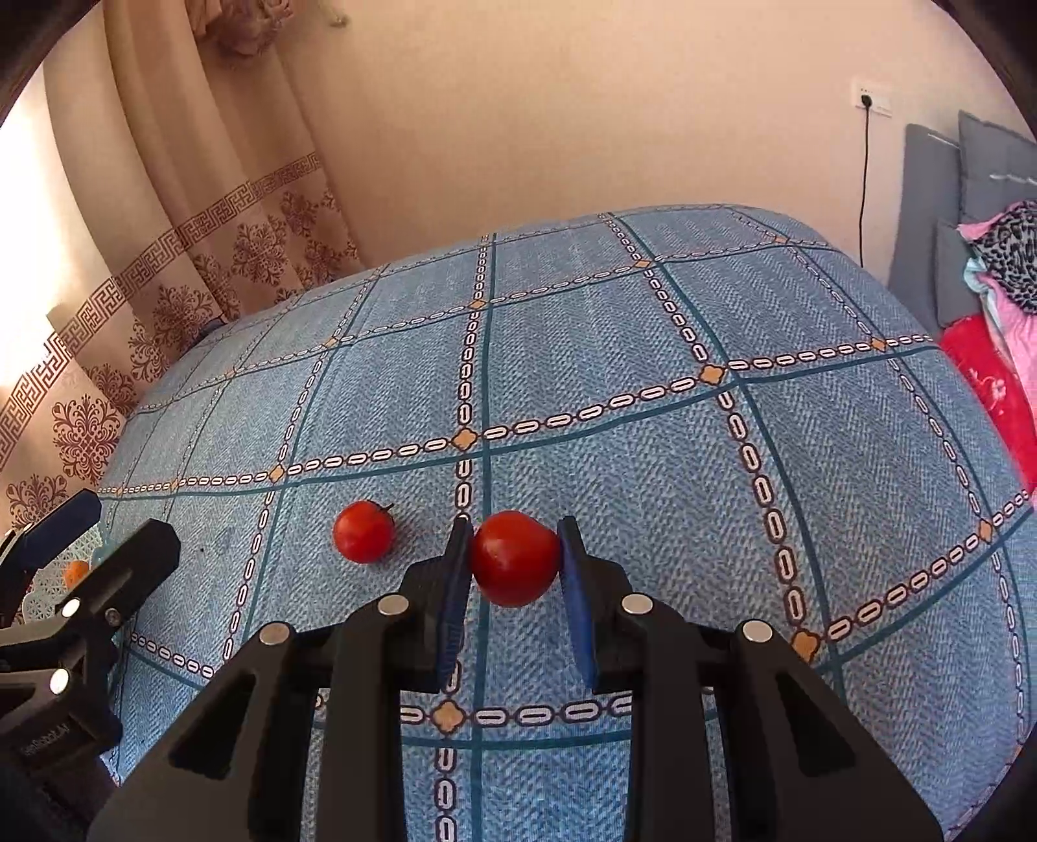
the red tomato at pixel x=516, y=556 width, estimated:
1 inch
the blue checked cloth depth estimate:
6 inches
the red tomato at pixel x=516, y=556 depth estimate:
4 inches
